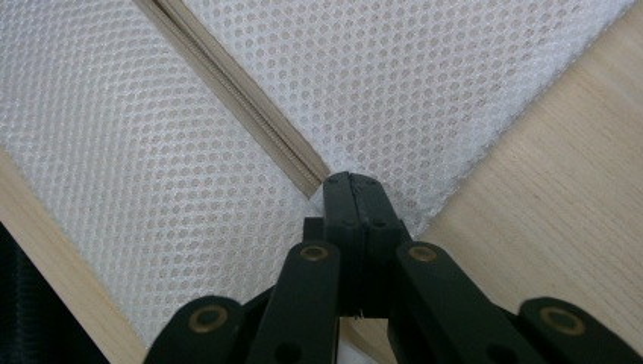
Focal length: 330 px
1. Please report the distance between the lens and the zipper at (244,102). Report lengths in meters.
Estimated at 0.121m.
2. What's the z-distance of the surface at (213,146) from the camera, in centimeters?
Somewhere near 11.9cm.
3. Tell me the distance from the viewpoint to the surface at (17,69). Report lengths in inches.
It's 5.2in away.
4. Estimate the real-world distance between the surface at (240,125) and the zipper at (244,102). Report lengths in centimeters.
I'd say 0.9cm.
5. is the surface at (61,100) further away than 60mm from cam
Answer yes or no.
Yes.
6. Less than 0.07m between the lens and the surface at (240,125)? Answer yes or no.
No.
